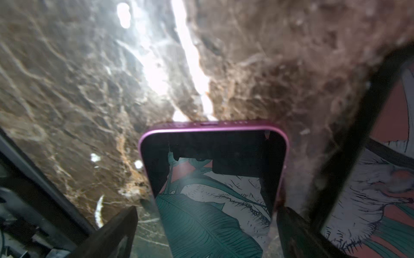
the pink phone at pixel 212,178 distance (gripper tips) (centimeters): 3.0
